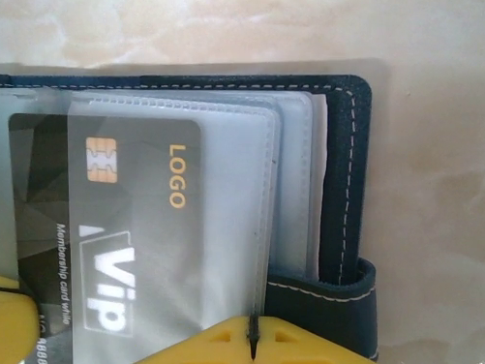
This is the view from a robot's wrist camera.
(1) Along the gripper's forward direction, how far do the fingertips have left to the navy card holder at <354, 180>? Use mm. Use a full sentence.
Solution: Moving straight along its axis, the tool tip reaches the level of the navy card holder at <354, 180> after 8 mm.
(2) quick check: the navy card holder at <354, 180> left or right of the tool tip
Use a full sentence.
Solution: To grasp the navy card holder at <354, 180>, the jaws have to slide right.
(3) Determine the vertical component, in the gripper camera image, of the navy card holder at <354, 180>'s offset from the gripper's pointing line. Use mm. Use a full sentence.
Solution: In the eye-in-hand camera, the up/down gap between the gripper's aim and the navy card holder at <354, 180> is 39 mm up.
